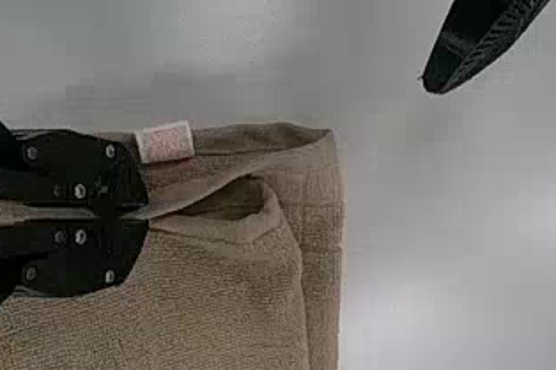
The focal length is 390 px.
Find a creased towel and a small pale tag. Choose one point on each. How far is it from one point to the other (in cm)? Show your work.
Creased towel: pixel (200, 344), depth: about 24.0 cm
Small pale tag: pixel (165, 140), depth: about 21.4 cm
Offset across the image: about 12.3 cm
Depth offset = 24.0 - 21.4 = 2.6 cm
Total distance = sqrt(offset across the image^2 + depth offset^2) = sqrt(12.3^2 + 2.6^2) = 12.6 cm
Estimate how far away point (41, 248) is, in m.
0.13
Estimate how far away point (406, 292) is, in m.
0.32
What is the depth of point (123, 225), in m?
0.17
